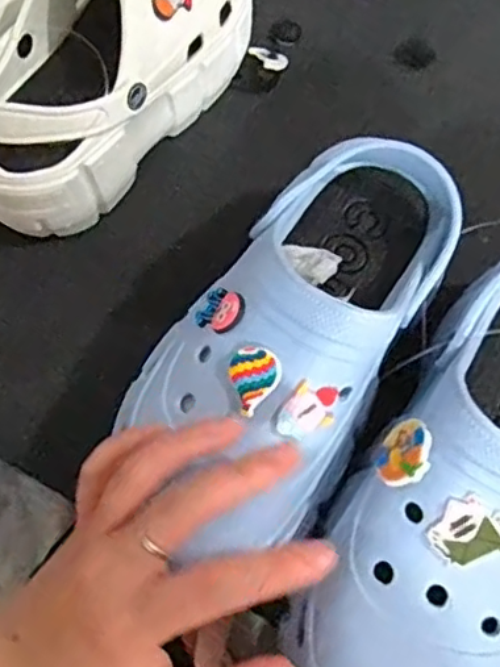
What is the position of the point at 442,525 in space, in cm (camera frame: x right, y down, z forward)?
(7.5, 7.4, 30.5)

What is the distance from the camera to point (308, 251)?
36.4 cm

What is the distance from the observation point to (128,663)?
287mm

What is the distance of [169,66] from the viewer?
42.4 centimetres

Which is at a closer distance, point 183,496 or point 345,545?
point 183,496

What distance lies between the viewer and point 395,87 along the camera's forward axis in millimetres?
506

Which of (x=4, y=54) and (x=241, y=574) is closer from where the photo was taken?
(x=241, y=574)

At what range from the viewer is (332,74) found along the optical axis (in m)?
0.504

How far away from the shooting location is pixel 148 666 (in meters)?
0.291

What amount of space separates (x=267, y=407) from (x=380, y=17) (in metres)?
0.343

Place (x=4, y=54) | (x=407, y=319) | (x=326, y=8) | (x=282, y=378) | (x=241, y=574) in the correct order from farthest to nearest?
(x=326, y=8), (x=4, y=54), (x=407, y=319), (x=282, y=378), (x=241, y=574)

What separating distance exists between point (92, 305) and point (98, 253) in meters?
0.035

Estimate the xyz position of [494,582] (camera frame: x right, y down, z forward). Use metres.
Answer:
(0.095, 0.096, 0.311)

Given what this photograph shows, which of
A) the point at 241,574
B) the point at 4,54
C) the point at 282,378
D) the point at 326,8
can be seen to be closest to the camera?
the point at 241,574

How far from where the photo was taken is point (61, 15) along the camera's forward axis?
0.439 m

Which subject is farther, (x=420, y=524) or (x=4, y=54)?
(x=4, y=54)

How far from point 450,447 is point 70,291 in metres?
0.243

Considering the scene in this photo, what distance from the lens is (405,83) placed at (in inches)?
19.94

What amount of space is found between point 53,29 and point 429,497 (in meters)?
0.345

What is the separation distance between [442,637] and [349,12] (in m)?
0.412

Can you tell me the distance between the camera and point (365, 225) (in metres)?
0.401

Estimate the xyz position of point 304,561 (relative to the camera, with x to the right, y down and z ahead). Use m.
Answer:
(0.019, 0.083, 0.286)

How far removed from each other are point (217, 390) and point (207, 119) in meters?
0.230
